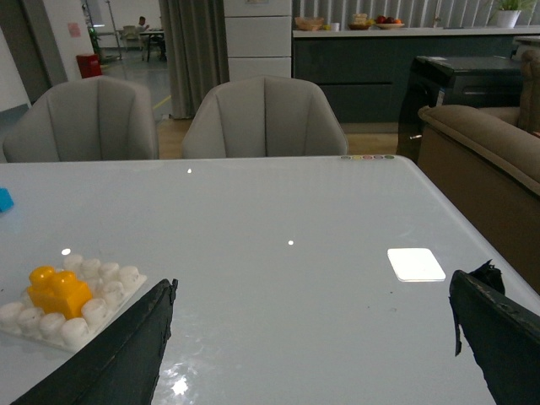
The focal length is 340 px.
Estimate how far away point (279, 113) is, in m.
1.016
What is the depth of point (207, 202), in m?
0.691
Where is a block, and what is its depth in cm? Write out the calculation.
Pixel: (58, 289)
Endpoints: (54, 312), (65, 270)
Size in the image = √((65 - 54)² + (312 - 270)²) = 43 px
Physical size ≈ 5.0 cm
Distance from the camera = focal length × physical size / size in the image = 340 × 5.0 / 43 = 39.5 cm
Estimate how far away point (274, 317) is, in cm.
42.2
